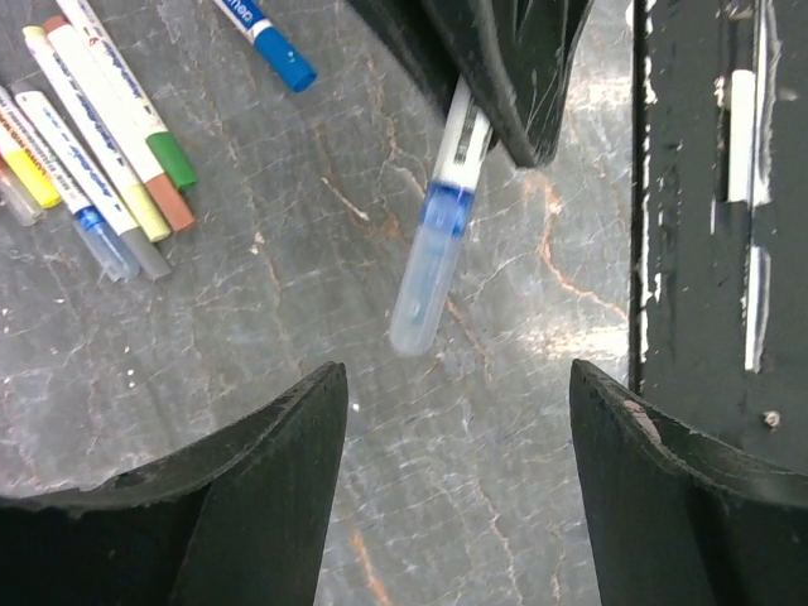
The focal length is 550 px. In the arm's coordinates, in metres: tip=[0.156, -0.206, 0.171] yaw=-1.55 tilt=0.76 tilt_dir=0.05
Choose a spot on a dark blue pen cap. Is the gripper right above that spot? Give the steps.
Dark blue pen cap: at (274, 47)
Where the gripper would land: (467, 302)
Error right in the picture ≈ -0.097 m
Error up in the picture ≈ 0.134 m
Picture right, in the arm's axes = (cos(yaw), sin(yaw)) = (cos(-1.55), sin(-1.55)) = (0.021, -1.000)
Picture up, in the arm's axes = (-sin(yaw), cos(yaw)) = (1.000, 0.021)
Move = error right * picture right + error up * picture up = -0.097 * (0.021, -1.000) + 0.134 * (1.000, 0.021) = (0.132, 0.100) m
Target = tip + move = (0.156, -0.206) + (0.132, 0.100) = (0.288, -0.106) m
Distance to move = sqrt(0.132^2 + 0.100^2) = 0.166 m
Lined up (within 0.02 m)? 0.166 >= 0.02, so no
